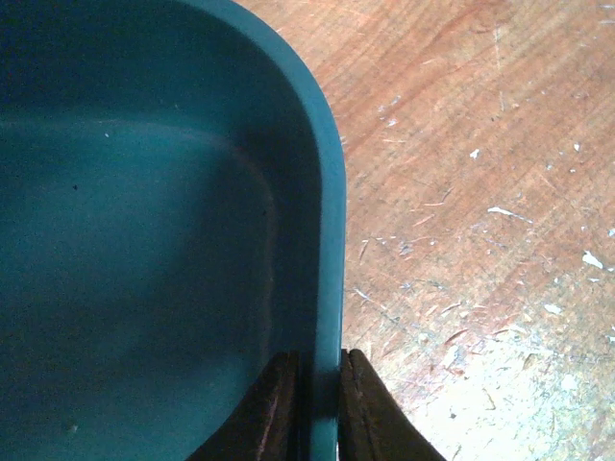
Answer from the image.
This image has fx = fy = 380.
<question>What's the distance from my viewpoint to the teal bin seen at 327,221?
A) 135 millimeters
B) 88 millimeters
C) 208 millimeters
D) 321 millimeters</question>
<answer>B) 88 millimeters</answer>
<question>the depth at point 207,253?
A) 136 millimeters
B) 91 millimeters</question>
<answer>A) 136 millimeters</answer>
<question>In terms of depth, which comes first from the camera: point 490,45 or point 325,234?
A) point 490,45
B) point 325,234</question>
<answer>B) point 325,234</answer>
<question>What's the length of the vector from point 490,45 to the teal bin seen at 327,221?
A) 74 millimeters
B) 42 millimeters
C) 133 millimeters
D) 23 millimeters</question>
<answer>C) 133 millimeters</answer>
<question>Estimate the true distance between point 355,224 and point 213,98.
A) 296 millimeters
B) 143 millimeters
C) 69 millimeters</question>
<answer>C) 69 millimeters</answer>
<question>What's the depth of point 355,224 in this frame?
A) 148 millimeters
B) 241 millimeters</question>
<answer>A) 148 millimeters</answer>
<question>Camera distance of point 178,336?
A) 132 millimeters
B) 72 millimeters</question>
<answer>A) 132 millimeters</answer>
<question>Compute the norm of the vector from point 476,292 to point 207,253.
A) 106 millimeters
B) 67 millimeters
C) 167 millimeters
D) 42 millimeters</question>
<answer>A) 106 millimeters</answer>
